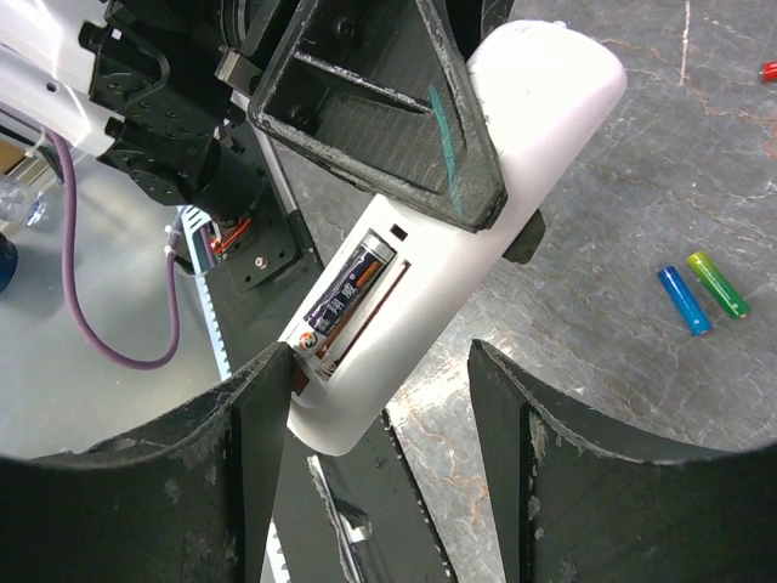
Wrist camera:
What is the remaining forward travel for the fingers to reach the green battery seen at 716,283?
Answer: 91 millimetres.
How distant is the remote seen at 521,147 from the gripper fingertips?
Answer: 72 millimetres.
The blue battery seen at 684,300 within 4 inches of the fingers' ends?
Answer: No.
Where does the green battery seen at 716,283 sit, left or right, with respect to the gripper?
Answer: Right.
